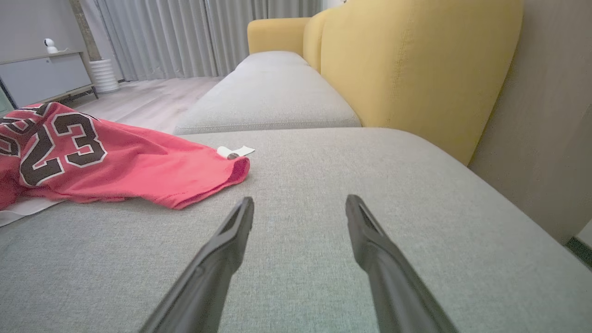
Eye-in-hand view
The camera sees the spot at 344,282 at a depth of 0.18 m.
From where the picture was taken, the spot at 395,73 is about 0.53 m away.
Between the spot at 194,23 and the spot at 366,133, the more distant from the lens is the spot at 194,23.
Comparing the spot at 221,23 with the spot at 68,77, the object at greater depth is the spot at 221,23.
